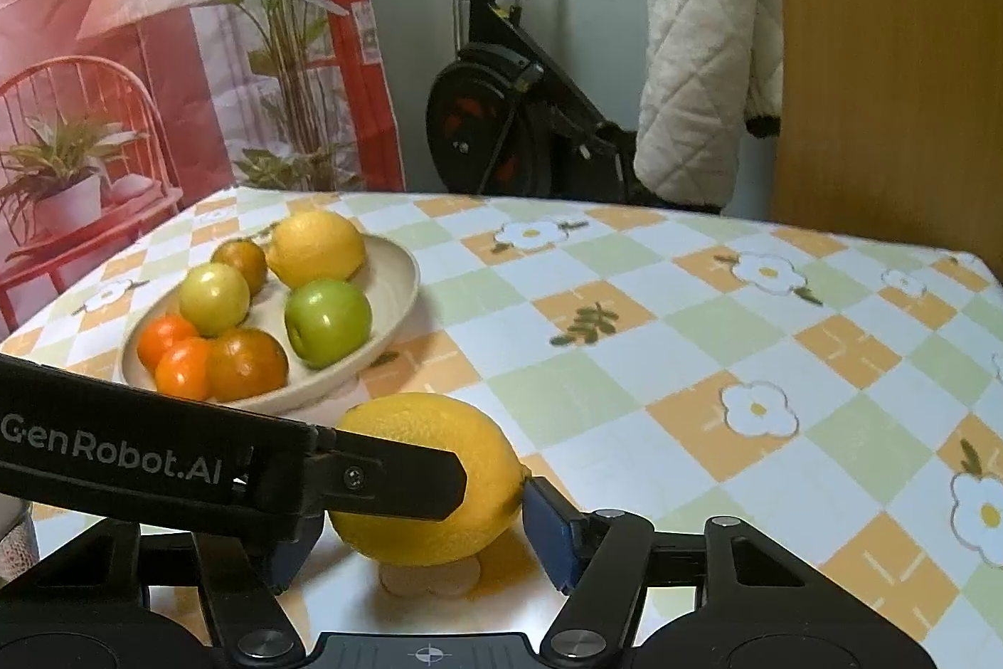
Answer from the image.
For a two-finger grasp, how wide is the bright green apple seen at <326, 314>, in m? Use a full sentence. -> A gripper closing on the bright green apple seen at <326, 314> needs an opening of about 0.045 m.
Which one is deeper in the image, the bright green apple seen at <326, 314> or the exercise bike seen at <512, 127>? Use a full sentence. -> When the exercise bike seen at <512, 127> and the bright green apple seen at <326, 314> are compared by camera distance, the farther is the exercise bike.
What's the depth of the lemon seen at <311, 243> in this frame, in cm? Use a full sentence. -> The lemon seen at <311, 243> is at a depth of 32.4 cm.
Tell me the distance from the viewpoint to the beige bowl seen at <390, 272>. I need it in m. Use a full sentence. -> Measured from the camera, the beige bowl seen at <390, 272> is 0.343 m away.
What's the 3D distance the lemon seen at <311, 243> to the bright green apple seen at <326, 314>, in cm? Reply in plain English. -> Straight-line distance, the lemon seen at <311, 243> to the bright green apple seen at <326, 314>: 8.3 cm.
